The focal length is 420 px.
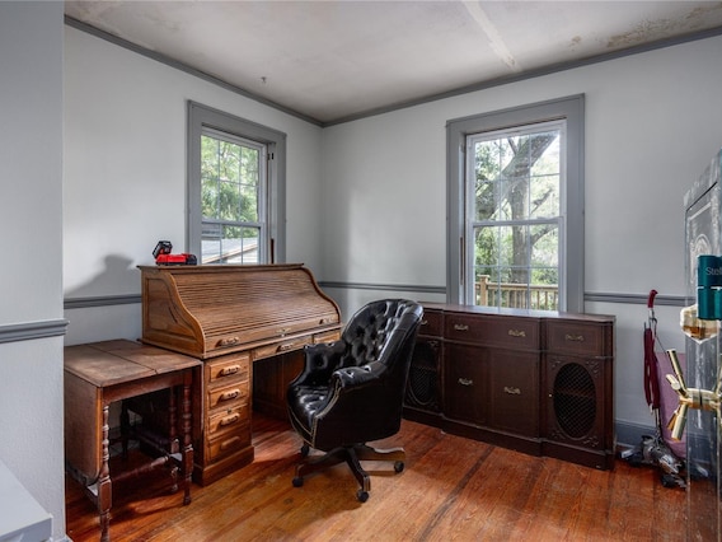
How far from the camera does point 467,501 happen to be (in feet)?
7.73

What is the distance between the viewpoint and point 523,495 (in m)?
2.43

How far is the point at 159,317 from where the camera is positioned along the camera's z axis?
2.69 m

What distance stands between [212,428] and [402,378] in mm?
1189

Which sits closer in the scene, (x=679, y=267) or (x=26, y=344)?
(x=26, y=344)

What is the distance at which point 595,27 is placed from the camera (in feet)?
8.96

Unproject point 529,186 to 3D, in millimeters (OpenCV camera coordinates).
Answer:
(1403, -707, 3539)

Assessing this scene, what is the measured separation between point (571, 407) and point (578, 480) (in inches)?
18.4

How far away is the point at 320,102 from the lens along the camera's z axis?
398 centimetres

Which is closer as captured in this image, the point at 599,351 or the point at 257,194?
the point at 599,351

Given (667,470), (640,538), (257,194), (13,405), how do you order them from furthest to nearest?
(257,194)
(667,470)
(640,538)
(13,405)

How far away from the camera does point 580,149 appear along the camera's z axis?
3.22m

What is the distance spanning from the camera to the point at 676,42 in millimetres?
2882

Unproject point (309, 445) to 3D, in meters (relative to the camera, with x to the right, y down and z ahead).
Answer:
(-0.33, 1.12, 2.66)

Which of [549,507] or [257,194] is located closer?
[549,507]

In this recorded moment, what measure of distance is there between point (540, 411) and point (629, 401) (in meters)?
0.70

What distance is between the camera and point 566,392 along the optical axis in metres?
2.92

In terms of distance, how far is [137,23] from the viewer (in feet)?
8.51

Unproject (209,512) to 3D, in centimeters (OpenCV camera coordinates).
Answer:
(-81, 129, 219)

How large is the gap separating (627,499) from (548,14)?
2.88 m

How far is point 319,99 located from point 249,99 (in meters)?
0.65

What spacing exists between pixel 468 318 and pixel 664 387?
1314 mm

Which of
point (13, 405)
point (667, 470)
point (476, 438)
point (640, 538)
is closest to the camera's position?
point (13, 405)
